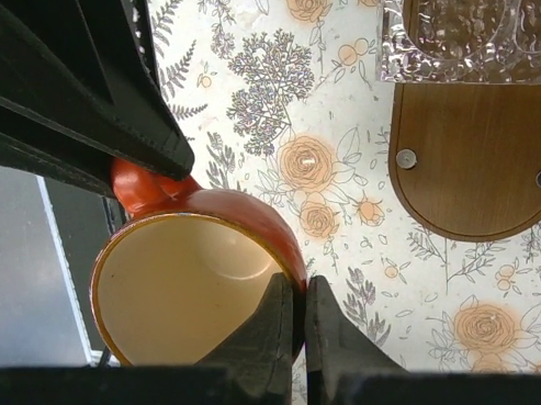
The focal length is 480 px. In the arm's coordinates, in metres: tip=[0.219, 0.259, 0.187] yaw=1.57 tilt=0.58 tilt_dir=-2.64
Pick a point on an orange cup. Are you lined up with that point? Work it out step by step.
Orange cup: at (186, 267)
Spot straight below the gripper: (387, 155)
Offset right in the image ≈ -0.042 m
Offset up in the image ≈ 0.000 m
Image right, in the arm's axes = (cos(yaw), sin(yaw)) = (cos(1.57), sin(1.57)) = (0.001, 1.000)
Image up, in the arm's axes = (-sin(yaw), cos(yaw)) = (-1.000, 0.001)
Move = offset right × image right + offset up × image up = -0.042 × (0.001, 1.000) + 0.000 × (-1.000, 0.001) = (0.000, -0.042) m
New position = tip + move = (0.219, 0.259) + (0.000, -0.042) = (0.219, 0.217) m
Distance to move = √(0.000² + (-0.042)²) = 0.042 m
Lined up (within 0.02 m)? 0.042 ≥ 0.02, so no
